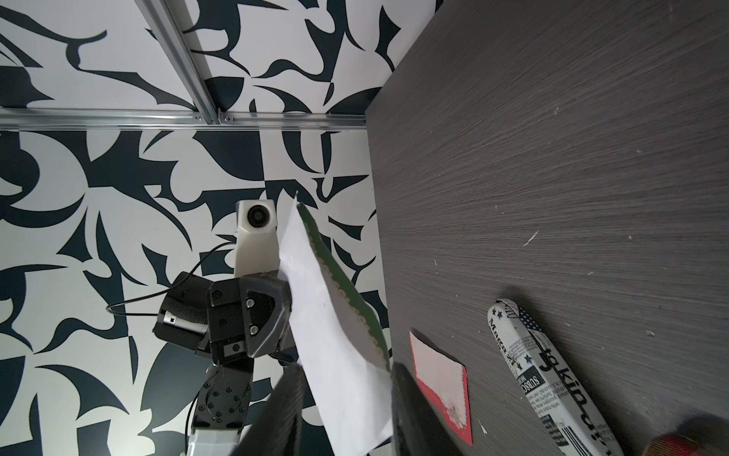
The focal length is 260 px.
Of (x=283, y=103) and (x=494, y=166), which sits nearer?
(x=494, y=166)

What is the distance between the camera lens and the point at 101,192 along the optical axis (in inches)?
23.40

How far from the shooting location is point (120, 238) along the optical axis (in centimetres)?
59.9

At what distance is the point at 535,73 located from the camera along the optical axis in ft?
0.868

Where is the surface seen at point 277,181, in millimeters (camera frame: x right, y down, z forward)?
(-204, -126, 706)

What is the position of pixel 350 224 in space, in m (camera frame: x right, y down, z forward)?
(-0.002, -0.017, 0.755)

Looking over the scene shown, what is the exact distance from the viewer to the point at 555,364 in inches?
9.94

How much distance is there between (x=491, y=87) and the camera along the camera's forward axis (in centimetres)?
31.7

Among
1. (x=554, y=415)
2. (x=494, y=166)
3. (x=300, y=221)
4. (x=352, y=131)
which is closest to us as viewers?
(x=300, y=221)

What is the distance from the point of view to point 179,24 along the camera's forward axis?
399mm

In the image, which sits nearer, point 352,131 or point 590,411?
point 590,411

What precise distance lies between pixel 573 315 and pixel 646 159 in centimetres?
14.1

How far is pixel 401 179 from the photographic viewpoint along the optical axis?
556mm

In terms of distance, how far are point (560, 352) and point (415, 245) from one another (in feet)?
0.939

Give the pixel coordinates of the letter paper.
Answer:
[342, 287]

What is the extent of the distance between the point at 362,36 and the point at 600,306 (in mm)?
497

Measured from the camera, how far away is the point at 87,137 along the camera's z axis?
593 mm

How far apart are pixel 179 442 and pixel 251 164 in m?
0.655
